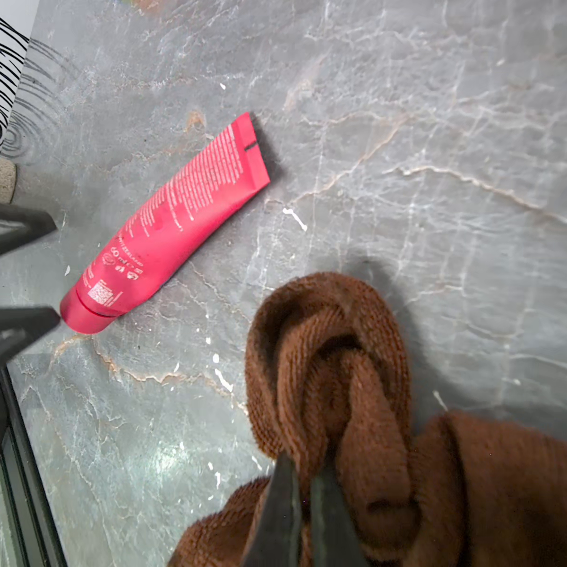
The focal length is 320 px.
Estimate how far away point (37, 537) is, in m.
0.232
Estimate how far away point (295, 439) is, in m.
0.081
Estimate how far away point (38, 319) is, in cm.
17.0
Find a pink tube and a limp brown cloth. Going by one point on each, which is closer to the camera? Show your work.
Pink tube: pixel (225, 176), depth ≈ 13.9 cm
Limp brown cloth: pixel (480, 493), depth ≈ 6.7 cm
Comparison: 6.7 < 13.9
Answer: limp brown cloth
